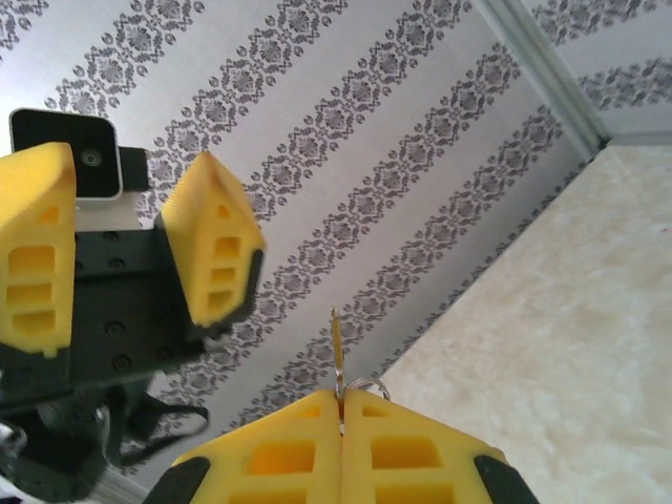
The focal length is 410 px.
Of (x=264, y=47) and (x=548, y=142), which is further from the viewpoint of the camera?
(x=548, y=142)

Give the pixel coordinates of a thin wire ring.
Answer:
(362, 384)

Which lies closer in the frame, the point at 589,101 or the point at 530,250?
the point at 530,250

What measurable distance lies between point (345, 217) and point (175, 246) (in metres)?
0.527

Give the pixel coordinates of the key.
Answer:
(336, 338)

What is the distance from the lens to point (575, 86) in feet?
2.195

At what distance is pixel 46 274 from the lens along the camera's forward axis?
0.119 m

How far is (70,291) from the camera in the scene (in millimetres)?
126

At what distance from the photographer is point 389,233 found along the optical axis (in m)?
0.709

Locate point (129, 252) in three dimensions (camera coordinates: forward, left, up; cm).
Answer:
(18.7, 9.4, 0.2)

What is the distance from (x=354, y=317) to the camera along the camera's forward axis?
73.4 centimetres

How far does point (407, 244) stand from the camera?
0.719 m

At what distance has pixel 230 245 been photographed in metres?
0.155

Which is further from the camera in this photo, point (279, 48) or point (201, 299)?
point (279, 48)

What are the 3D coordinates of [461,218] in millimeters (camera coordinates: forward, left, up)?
(726, -220, 66)

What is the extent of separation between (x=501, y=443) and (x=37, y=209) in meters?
0.474

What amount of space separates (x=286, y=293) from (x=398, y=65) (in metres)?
0.408

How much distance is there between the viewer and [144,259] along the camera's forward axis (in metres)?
0.189

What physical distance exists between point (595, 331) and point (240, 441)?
490 mm
